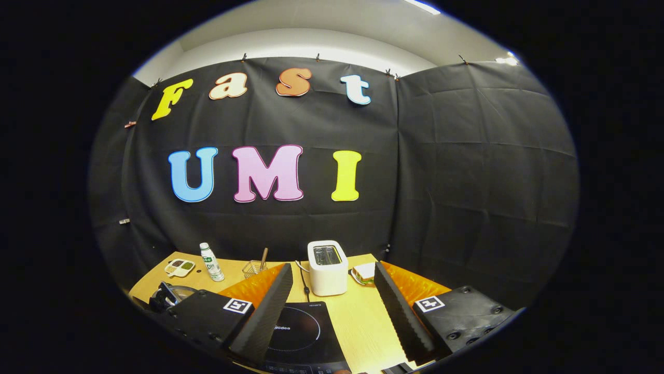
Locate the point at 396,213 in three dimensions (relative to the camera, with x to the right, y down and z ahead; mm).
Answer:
(430, 176, 1068)

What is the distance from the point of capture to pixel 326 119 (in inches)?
34.56

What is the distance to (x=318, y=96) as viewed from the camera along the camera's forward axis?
0.848 metres

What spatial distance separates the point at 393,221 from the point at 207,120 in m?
1.393

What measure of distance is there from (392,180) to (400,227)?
360 mm

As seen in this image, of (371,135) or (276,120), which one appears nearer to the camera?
(276,120)

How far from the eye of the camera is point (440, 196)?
79.8cm

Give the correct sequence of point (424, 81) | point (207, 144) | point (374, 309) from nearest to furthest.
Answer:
point (374, 309) < point (207, 144) < point (424, 81)

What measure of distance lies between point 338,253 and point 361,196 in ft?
1.652

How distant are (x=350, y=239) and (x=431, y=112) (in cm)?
103.8

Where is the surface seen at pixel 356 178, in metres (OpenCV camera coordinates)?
(0.133, -0.080, 0.967)

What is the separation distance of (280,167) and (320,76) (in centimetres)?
72.4

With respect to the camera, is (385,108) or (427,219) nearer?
(427,219)

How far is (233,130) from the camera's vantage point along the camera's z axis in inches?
28.60

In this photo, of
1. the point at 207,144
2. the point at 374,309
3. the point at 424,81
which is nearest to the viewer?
the point at 374,309

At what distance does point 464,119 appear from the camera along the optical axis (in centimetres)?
61.3

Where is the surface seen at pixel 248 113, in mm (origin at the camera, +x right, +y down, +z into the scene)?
(-472, -485, 740)

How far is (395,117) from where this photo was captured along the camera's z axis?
1.024 meters

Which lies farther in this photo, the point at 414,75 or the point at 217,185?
the point at 414,75

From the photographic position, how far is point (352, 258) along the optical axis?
0.779 m

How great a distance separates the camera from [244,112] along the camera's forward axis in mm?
732

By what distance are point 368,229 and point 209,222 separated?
3.183 feet

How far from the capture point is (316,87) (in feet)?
2.741
